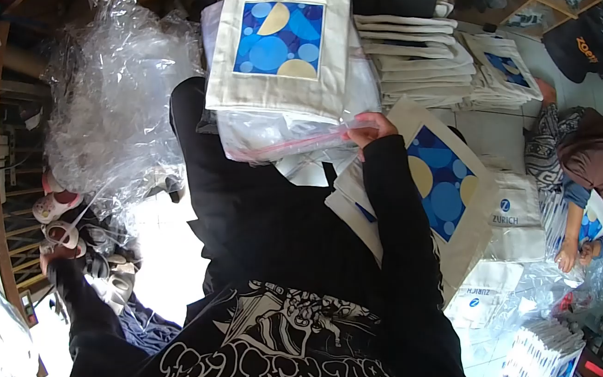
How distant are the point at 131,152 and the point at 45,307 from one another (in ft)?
4.851

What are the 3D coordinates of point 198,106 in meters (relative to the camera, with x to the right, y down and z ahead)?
(-0.187, -0.154, 0.489)

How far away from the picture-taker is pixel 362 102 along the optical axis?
48.6 centimetres

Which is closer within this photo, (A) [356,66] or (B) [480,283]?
(A) [356,66]

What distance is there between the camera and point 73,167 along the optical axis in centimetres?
67.1

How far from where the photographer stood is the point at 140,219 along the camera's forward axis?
1.024 m

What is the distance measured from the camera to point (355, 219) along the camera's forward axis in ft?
1.484

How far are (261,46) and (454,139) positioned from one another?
400 mm

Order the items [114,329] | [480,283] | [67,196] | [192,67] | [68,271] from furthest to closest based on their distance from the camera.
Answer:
1. [67,196]
2. [480,283]
3. [192,67]
4. [68,271]
5. [114,329]

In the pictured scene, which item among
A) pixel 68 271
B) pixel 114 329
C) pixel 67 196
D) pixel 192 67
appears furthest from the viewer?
pixel 67 196

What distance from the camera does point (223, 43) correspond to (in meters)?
0.475

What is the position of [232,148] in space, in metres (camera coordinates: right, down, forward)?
(-0.120, -0.071, 0.481)

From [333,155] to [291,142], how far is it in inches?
20.50

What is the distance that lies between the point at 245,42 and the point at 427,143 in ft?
1.261

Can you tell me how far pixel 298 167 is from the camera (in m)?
1.001

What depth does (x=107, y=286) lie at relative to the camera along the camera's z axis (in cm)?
105.9

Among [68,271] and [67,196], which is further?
[67,196]

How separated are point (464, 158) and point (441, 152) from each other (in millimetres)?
54

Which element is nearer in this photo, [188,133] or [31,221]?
[188,133]

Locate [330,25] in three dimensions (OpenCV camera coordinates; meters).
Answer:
(0.064, -0.298, 0.461)

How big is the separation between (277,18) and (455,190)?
449 mm

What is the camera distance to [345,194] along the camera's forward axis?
459 millimetres

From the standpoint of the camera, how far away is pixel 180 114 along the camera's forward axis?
0.502 m
